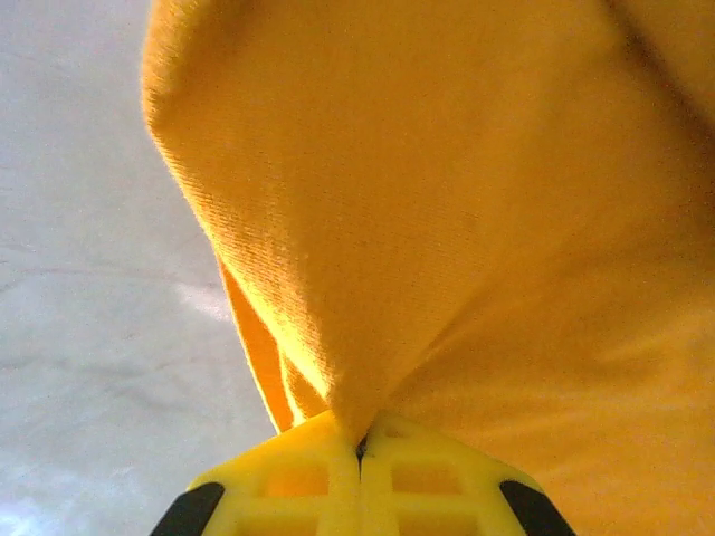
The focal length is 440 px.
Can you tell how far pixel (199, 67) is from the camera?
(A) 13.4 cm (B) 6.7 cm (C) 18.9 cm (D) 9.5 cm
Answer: (D) 9.5 cm
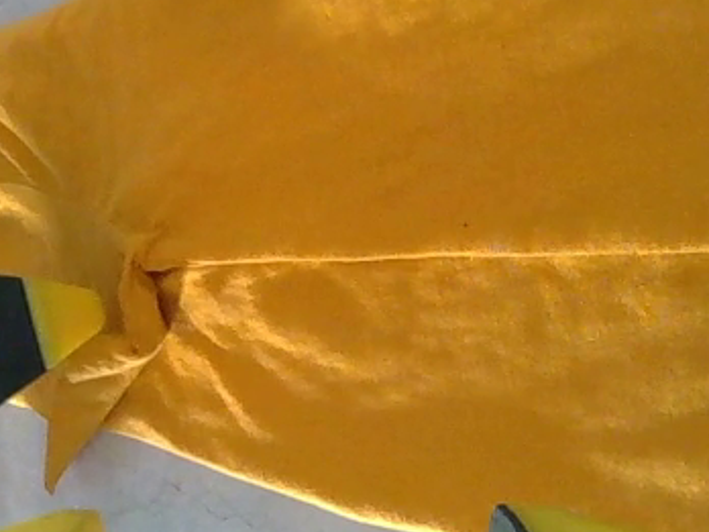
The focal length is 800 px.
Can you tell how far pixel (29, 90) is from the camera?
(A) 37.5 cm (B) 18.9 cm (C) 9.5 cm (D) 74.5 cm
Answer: (A) 37.5 cm
